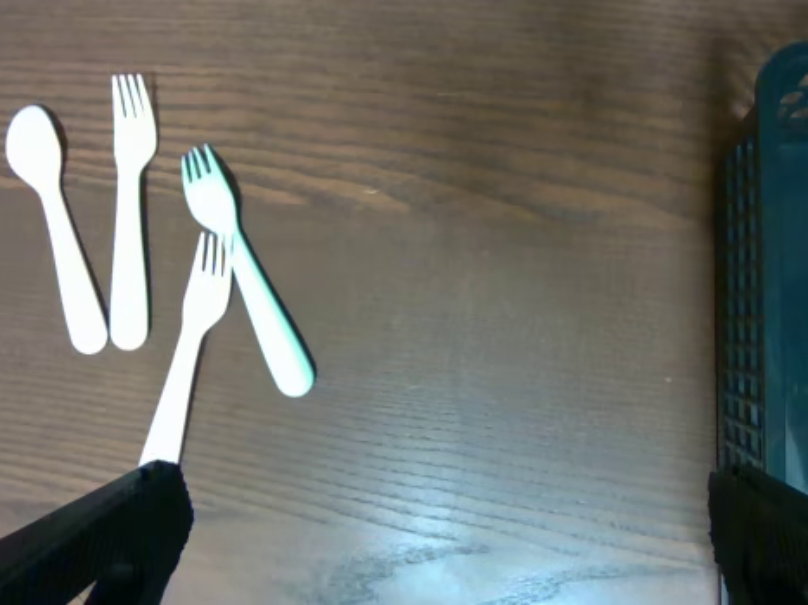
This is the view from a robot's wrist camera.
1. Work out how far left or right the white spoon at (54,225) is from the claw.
Left by 238 millimetres
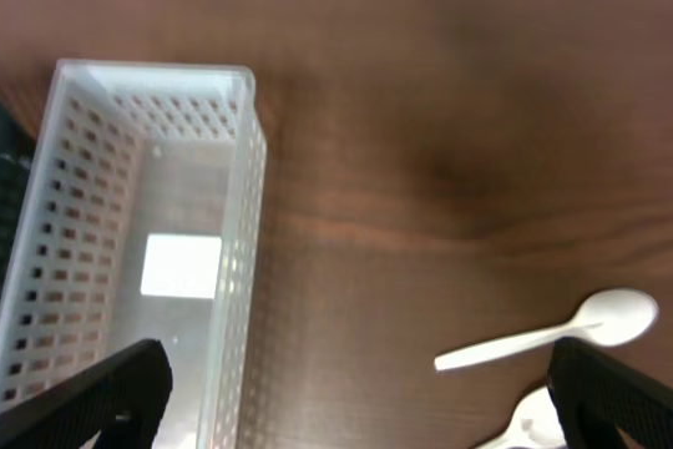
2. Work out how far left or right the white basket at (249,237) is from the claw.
Left by 72 millimetres
